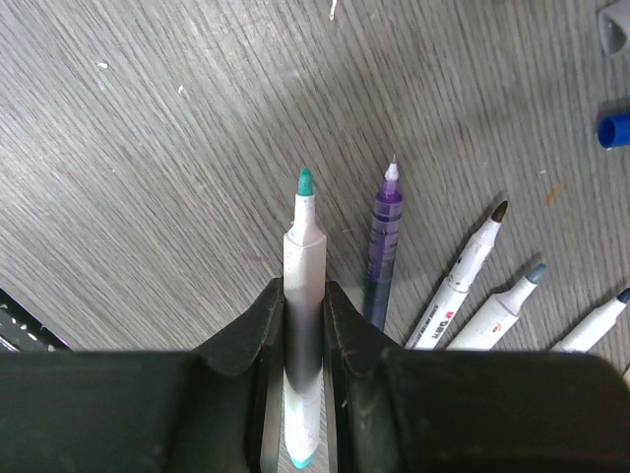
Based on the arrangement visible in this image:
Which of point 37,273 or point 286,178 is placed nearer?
point 286,178

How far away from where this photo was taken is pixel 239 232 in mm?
144

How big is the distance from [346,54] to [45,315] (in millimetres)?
172

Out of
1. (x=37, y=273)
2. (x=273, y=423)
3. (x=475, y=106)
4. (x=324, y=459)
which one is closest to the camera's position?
(x=273, y=423)

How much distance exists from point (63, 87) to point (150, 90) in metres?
0.028

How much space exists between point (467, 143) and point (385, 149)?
0.025 metres

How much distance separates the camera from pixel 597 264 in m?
0.142

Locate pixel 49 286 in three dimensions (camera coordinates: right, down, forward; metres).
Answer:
(-0.113, 0.020, 0.166)

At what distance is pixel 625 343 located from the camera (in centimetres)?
16.2

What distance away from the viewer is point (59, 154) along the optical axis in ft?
0.431

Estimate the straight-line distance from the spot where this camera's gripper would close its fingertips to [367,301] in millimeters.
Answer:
25

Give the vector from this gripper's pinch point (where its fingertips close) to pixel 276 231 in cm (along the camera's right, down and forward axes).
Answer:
(-1.0, -2.1, -0.6)

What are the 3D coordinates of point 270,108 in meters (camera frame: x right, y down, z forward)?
(-0.012, -0.041, 0.119)

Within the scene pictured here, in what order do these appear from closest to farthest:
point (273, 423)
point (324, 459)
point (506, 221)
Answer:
point (273, 423) → point (506, 221) → point (324, 459)

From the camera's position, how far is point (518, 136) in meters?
0.118

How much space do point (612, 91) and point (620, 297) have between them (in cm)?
7.8

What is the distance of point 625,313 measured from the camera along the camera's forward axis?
15.4 cm

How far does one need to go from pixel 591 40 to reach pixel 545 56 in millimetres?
11

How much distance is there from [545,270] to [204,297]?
0.445 ft

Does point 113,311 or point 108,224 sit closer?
point 108,224

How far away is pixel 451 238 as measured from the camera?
14.0 centimetres

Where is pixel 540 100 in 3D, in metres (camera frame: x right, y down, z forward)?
(0.068, -0.041, 0.112)

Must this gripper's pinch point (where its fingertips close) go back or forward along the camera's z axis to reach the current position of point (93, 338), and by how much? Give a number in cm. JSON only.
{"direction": "forward", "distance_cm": 3.4}

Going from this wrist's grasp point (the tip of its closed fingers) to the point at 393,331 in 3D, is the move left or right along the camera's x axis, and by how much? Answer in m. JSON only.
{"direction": "right", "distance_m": 0.038}

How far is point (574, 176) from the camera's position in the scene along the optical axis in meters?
0.124

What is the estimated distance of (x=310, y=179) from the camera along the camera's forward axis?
0.110 meters
